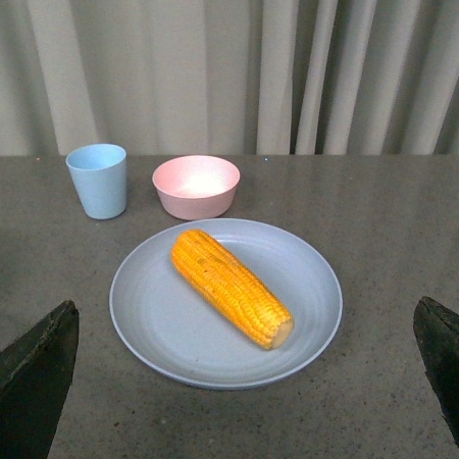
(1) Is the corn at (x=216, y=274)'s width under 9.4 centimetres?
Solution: Yes.
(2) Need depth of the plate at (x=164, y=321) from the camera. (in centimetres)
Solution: ~38.9 centimetres.
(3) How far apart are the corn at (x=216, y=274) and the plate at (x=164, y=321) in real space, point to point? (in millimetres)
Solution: ~68 millimetres.
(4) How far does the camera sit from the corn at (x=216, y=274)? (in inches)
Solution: ~15.1 inches.
